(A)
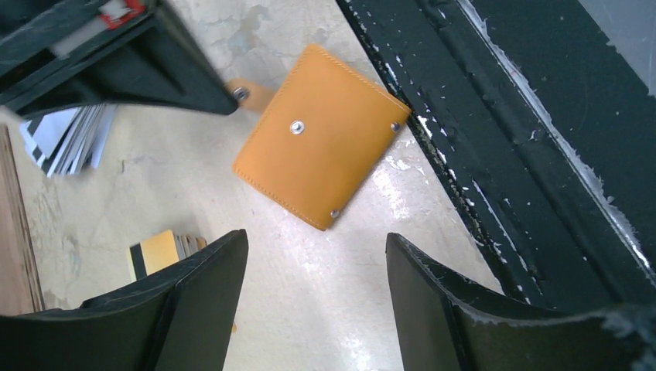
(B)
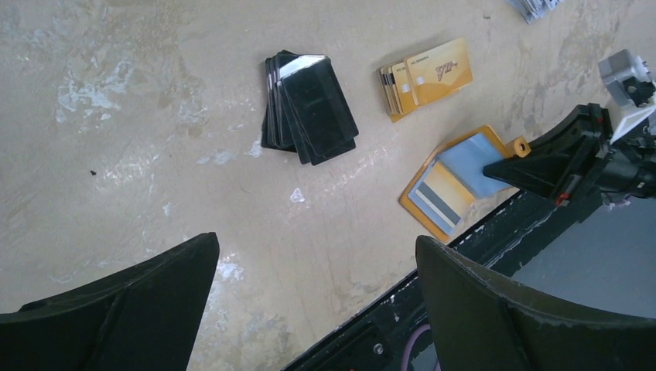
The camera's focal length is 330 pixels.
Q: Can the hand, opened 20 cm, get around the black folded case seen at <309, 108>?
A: Yep
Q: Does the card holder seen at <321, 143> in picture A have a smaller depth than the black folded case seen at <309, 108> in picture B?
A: Yep
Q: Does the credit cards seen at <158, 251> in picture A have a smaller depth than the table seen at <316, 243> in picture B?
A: Yep
